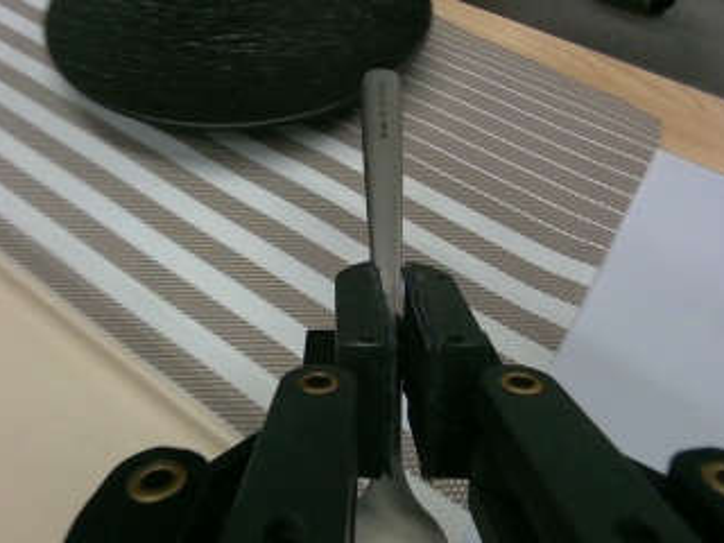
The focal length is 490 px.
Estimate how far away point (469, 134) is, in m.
0.248
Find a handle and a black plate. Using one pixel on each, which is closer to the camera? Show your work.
Handle: pixel (385, 170), depth: about 13.1 cm
Black plate: pixel (231, 53), depth: about 26.6 cm
Compare the depths: 13.1 < 26.6
Closer to the camera: handle
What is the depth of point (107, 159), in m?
0.233
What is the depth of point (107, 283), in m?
0.197
